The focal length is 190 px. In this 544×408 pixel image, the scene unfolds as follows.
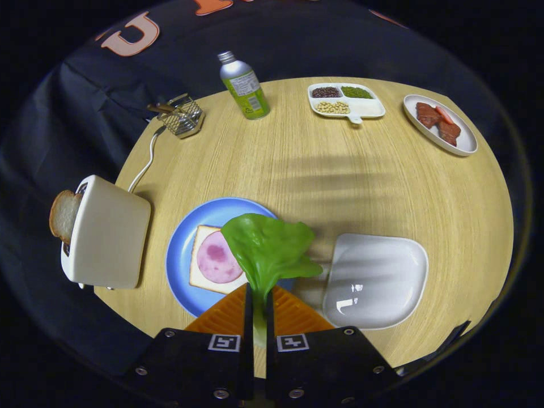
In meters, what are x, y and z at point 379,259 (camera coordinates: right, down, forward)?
(0.142, 0.081, 0.202)

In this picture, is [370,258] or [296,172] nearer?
[370,258]

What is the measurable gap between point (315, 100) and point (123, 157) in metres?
0.920

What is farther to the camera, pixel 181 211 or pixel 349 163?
pixel 181 211

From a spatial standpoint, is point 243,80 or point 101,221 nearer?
point 101,221

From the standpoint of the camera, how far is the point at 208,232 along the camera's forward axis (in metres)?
0.256

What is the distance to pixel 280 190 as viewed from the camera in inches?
11.49

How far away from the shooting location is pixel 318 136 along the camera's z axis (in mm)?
310

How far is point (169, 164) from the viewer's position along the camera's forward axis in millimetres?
406

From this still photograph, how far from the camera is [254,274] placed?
0.140 meters

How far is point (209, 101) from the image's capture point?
49.1 centimetres

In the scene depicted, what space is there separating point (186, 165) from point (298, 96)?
32.7 cm

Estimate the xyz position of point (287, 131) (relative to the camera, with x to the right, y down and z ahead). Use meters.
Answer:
(0.032, -0.161, 0.335)

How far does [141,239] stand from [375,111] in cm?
55.9

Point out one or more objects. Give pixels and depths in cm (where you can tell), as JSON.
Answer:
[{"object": "leafy greens", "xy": [269, 249]}, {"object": "toaster", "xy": [106, 241], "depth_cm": 22.4}, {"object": "blue plate", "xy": [187, 237], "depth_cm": 28.2}, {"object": "wooden worktop", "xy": [323, 175], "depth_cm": 28.0}, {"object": "white tray", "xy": [376, 280], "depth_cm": 19.3}]

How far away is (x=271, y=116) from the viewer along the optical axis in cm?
36.8

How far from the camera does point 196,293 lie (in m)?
0.241

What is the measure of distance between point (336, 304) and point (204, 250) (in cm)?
19.7
